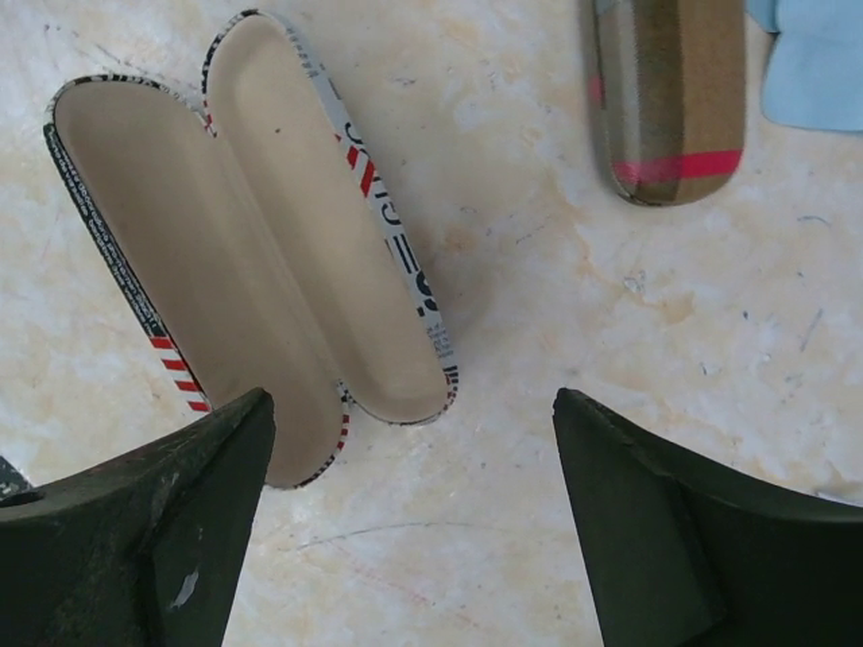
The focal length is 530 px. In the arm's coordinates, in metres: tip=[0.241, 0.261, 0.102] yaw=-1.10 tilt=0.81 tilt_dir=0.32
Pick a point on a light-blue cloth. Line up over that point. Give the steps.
Light-blue cloth: pixel (813, 84)
Spot straight below the gripper: (389, 359)
Gap right in the picture ≈ 0.198 m
Gap up in the picture ≈ 0.131 m
Picture right, in the arm's axes = (cos(yaw), sin(yaw)) = (cos(-1.10), sin(-1.10)) = (0.454, -0.891)
Picture up, in the arm's axes = (-sin(yaw), cos(yaw)) = (0.891, 0.454)
Move = gap right × picture right + gap up × picture up = 0.198 × (0.454, -0.891) + 0.131 × (0.891, 0.454) = (0.207, -0.117) m
New position = tip + move = (0.241, 0.261) + (0.207, -0.117) = (0.448, 0.144) m
Distance to move = √(0.207² + (-0.117)²) = 0.238 m
Lined up already (within 0.02 m)? 0.238 ≥ 0.02, so no
